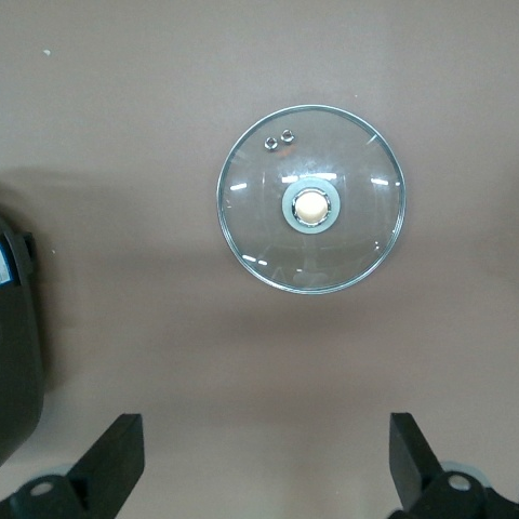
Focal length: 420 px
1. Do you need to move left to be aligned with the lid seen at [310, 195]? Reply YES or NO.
NO
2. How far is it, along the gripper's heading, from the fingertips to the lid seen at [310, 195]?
0.366 meters
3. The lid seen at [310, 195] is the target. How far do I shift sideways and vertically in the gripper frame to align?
0.030 meters to the right / 0.116 meters up
